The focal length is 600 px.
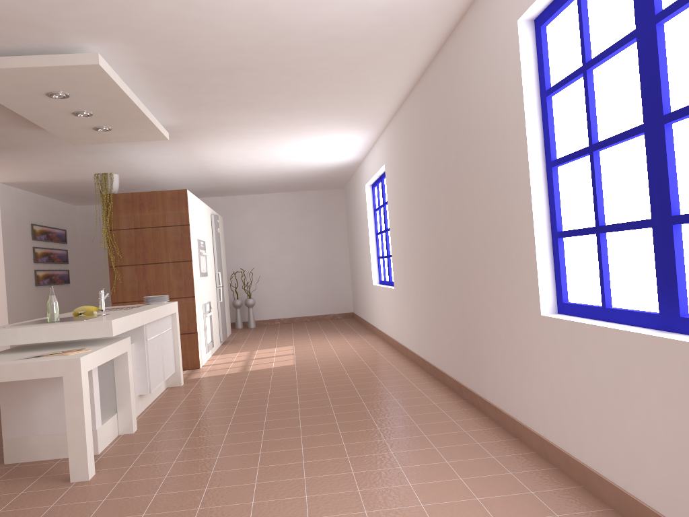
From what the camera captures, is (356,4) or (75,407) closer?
(75,407)

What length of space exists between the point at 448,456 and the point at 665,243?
5.23ft

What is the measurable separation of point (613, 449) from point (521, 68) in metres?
1.77

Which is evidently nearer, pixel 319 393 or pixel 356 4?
pixel 356 4

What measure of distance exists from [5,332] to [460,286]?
292 cm

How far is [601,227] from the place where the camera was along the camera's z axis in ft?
7.98

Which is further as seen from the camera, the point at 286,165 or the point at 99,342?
the point at 286,165

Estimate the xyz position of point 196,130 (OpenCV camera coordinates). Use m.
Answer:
(-1.50, -1.30, 6.04)

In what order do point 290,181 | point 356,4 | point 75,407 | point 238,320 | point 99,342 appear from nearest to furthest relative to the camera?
1. point 75,407
2. point 356,4
3. point 99,342
4. point 290,181
5. point 238,320

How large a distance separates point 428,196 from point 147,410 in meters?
2.83

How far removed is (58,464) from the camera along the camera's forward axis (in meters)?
3.46

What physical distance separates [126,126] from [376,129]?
2702 mm

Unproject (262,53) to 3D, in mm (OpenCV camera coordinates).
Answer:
(-560, -1391, 4051)

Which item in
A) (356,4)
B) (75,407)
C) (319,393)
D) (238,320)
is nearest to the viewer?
(75,407)

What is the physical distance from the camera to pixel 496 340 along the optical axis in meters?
3.53

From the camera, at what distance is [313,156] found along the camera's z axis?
7.96 metres

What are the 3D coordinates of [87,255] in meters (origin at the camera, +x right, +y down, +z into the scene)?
(-4.77, -0.06, 11.08)

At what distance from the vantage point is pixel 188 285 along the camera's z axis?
662 centimetres

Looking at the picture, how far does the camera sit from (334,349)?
24.1 feet

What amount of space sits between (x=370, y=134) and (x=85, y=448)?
15.6ft

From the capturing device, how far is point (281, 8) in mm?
3375

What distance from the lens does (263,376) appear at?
229 inches

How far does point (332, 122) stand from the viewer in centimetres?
617
